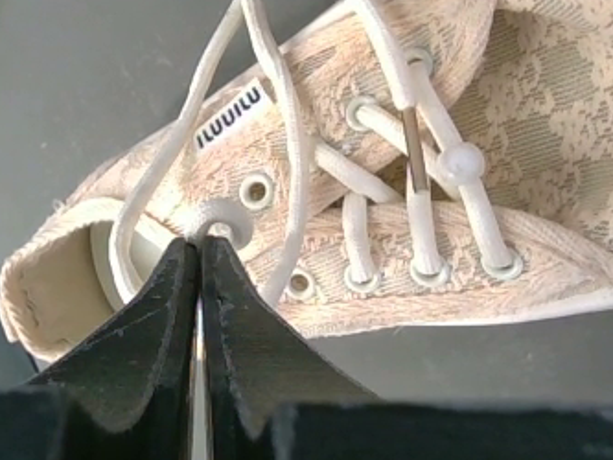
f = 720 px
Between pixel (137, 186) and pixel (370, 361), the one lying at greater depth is pixel (370, 361).
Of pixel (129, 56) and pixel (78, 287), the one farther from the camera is pixel (129, 56).
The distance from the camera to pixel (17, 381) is 41.5 cm.
